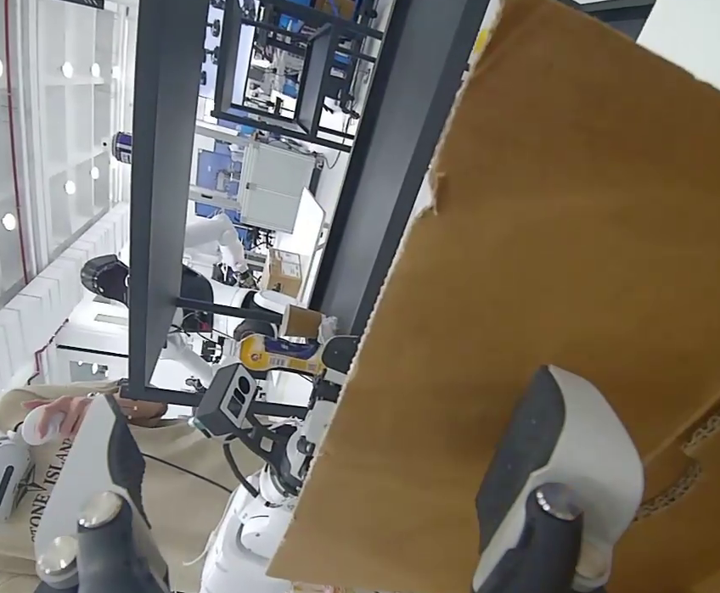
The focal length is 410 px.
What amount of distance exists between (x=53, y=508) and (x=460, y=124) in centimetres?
11.6

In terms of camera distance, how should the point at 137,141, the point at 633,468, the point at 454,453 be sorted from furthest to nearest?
1. the point at 137,141
2. the point at 454,453
3. the point at 633,468

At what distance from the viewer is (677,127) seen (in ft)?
0.291

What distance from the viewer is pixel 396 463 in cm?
13.7

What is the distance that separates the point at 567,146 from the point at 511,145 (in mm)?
12

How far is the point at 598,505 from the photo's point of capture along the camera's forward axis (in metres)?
0.073

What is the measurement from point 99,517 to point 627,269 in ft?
0.424

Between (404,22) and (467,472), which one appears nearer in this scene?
(467,472)

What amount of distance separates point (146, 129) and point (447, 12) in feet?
1.237

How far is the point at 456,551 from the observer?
16.9cm

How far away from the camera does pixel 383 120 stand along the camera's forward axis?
0.706 metres

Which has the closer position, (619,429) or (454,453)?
(619,429)

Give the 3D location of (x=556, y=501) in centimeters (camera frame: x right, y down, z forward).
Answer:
(3.5, 3.7, 6.9)

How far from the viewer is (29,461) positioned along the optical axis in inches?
25.68

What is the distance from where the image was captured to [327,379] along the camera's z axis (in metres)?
0.381

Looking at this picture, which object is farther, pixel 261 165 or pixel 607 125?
pixel 261 165

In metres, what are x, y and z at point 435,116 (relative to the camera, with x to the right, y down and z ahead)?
(0.086, -0.207, 0.508)

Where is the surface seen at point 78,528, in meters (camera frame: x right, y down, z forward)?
(-0.053, 0.043, 0.068)

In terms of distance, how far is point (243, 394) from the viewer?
1.200 ft

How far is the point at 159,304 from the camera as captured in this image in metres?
0.638

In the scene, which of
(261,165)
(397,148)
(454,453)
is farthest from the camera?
(261,165)

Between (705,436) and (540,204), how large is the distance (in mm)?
115
